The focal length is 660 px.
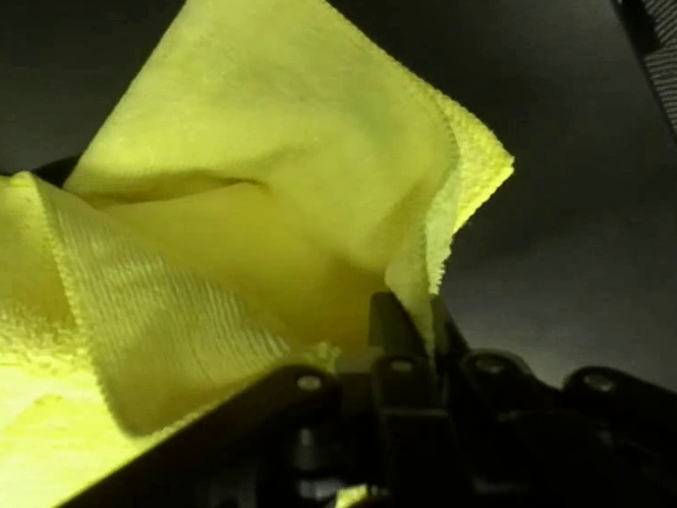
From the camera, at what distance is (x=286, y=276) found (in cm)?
21.2

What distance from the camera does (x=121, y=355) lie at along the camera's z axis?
0.172 metres

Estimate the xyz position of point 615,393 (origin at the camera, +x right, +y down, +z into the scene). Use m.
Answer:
(0.049, 0.025, 0.121)

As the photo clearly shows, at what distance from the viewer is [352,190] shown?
0.658ft

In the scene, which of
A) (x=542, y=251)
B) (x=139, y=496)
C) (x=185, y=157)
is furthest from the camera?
(x=542, y=251)

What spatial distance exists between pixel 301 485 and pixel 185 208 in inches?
4.84

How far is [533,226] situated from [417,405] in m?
0.144

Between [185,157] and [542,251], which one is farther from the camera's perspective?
[542,251]

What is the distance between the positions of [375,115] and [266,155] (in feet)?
0.135

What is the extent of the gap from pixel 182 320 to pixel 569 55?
0.153 metres

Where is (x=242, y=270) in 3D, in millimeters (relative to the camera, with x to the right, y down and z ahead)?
(-31, 5, 214)

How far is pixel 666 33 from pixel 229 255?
1023 millimetres

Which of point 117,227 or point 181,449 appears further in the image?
point 117,227

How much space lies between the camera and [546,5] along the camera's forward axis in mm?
221

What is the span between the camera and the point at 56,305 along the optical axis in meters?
0.218

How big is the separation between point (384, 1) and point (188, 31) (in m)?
0.067

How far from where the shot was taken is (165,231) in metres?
0.218

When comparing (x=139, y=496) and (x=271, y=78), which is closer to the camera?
(x=139, y=496)

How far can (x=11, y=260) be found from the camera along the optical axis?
0.219m

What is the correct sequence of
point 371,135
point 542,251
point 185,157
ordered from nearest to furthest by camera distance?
point 371,135 < point 185,157 < point 542,251

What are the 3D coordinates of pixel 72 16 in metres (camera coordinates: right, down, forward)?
(-0.095, -0.085, 0.229)

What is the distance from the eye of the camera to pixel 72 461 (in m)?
0.265

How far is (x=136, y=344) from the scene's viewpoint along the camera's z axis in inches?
6.88
